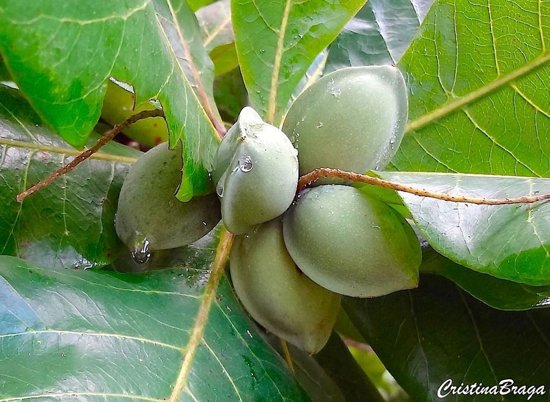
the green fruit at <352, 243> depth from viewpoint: 31.6 cm.
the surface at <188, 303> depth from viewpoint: 34.8 cm.
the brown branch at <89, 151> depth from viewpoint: 33.3 cm.
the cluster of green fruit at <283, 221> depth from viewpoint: 34.0 cm.
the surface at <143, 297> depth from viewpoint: 33.9 cm.
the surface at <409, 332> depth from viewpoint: 39.2 cm.
